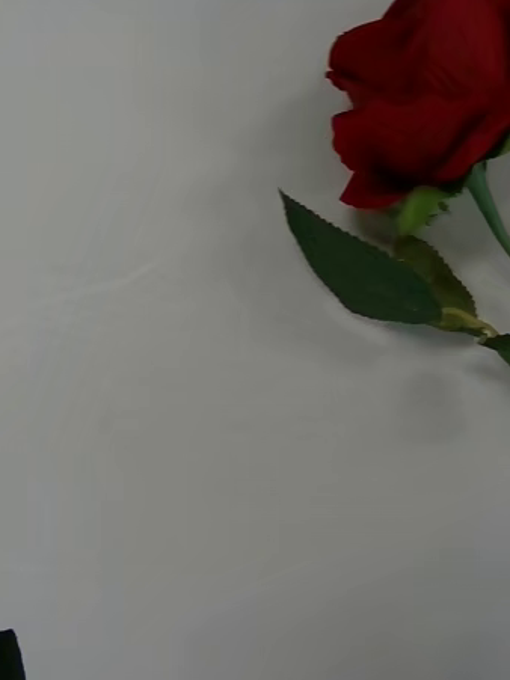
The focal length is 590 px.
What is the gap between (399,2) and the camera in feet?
0.602

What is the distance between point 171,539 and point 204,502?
0.020 meters

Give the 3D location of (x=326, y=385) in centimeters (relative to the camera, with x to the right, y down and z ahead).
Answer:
(3.0, 1.9, 24.3)

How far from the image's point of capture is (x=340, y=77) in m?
0.209

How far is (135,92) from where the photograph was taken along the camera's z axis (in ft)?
0.802

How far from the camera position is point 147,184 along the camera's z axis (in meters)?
0.243

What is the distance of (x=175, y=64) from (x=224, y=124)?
0.031 m

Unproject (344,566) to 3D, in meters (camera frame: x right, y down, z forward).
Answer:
(0.037, 0.094, 0.240)

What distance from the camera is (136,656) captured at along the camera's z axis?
9.34 inches

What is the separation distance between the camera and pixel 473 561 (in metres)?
0.242

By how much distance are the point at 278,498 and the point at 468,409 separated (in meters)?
0.088

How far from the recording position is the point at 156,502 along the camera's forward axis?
9.43 inches

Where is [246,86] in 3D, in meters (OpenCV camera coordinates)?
(-0.003, -0.104, 0.246)

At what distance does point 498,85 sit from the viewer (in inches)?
7.18

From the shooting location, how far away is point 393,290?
0.214 meters

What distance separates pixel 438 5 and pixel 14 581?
0.255m

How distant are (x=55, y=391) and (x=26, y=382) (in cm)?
1.2

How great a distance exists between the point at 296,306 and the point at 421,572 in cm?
12.3
